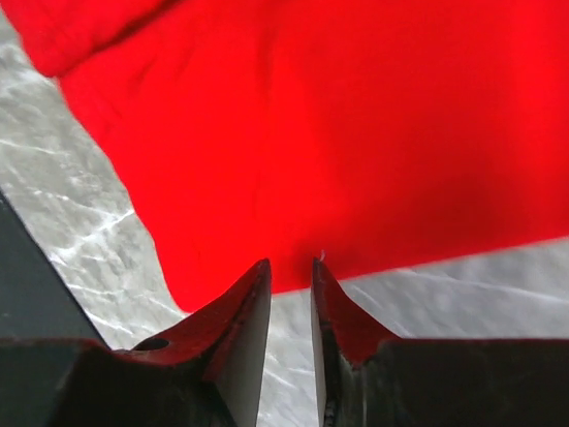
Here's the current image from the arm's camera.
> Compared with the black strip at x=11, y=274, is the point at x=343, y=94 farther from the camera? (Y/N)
N
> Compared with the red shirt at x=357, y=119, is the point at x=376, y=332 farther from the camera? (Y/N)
N
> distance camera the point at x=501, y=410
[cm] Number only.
2.9
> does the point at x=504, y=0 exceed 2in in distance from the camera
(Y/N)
Y
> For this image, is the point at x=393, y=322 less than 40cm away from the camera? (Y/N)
Y
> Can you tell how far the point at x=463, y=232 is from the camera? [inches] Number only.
5.7
